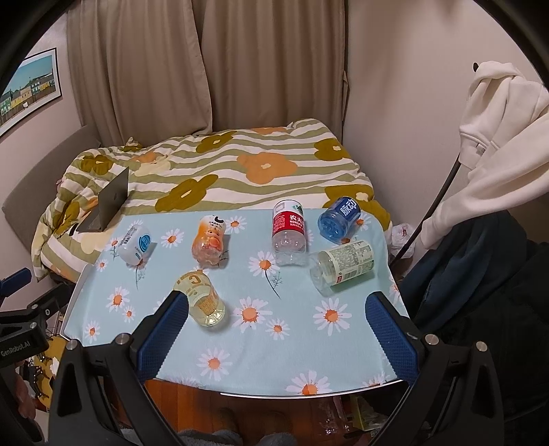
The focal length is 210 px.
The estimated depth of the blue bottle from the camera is 40.0 centimetres.
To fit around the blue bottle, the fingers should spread 6.0 centimetres.
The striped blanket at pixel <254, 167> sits 97.7 centimetres from the camera.
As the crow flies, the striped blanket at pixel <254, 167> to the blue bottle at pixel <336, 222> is 68.3 centimetres.
